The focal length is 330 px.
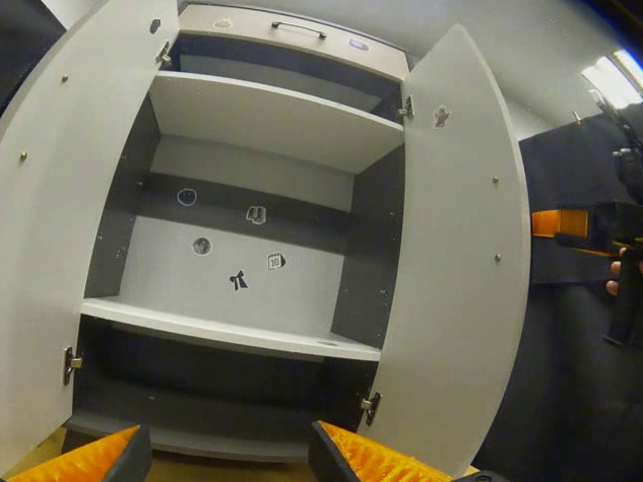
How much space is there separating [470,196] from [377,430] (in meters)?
0.379

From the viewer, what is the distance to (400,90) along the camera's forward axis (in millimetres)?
608

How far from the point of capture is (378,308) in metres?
0.528

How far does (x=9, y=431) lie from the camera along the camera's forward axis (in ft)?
0.441

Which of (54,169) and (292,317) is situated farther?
(292,317)

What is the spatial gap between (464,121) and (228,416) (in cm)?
66.8

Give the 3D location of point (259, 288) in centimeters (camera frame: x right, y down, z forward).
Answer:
(-13.0, 11.5, 67.1)

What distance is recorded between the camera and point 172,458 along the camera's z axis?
0.413 m

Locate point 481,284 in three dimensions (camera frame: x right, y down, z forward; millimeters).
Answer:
(183, 46, 329)

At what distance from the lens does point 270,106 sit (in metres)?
0.543

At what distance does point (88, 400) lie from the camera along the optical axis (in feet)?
1.169

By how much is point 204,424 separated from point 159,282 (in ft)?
1.119

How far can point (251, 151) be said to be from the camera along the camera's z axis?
0.694 m

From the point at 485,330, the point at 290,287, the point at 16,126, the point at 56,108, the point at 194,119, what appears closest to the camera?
the point at 16,126

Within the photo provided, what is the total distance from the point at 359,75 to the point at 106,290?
0.706 metres

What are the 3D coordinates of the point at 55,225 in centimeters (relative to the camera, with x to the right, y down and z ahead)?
(-25.3, -2.7, 23.8)

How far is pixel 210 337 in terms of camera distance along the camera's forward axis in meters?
0.375

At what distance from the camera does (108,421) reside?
317mm

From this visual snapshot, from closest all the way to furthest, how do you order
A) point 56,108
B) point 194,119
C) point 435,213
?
1. point 56,108
2. point 435,213
3. point 194,119

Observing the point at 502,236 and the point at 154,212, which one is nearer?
the point at 502,236

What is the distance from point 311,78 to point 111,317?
661mm

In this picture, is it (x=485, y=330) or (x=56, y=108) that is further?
(x=485, y=330)

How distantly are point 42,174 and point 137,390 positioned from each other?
0.494 m
